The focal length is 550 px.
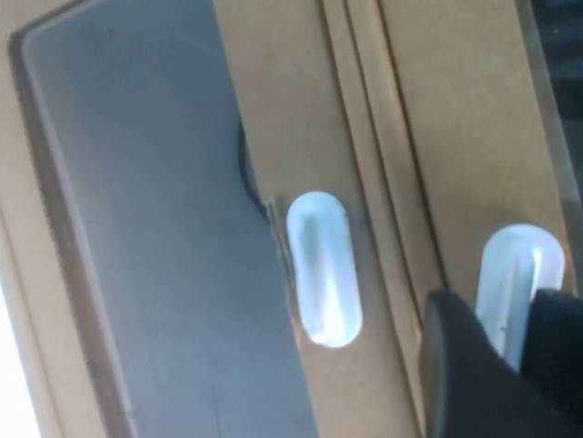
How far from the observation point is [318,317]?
13.4 cm

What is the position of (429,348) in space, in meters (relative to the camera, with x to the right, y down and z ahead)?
(0.027, 0.026, 0.110)

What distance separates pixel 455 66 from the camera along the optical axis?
0.119 meters

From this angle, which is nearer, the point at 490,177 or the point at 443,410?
the point at 443,410

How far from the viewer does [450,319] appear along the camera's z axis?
3.90 inches

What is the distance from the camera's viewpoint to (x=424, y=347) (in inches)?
4.71

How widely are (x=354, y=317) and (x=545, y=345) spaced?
4.1cm

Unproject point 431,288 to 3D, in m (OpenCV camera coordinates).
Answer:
(0.032, 0.016, 0.127)

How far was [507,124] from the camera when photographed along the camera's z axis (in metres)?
0.117

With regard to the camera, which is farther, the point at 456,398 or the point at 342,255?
the point at 342,255

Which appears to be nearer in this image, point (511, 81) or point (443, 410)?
point (443, 410)

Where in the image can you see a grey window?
(154, 229)

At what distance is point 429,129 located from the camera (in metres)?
0.122

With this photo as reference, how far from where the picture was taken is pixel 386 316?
132 mm

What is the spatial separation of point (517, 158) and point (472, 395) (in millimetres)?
60

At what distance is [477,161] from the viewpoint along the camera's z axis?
11.9cm
